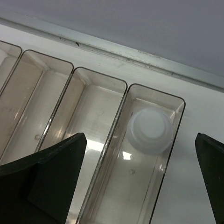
Q1. What distance lies between the round white bottle @ (150, 130) and the tips of the gripper (millimeters)? Return JSON.
A1. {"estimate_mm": 17}

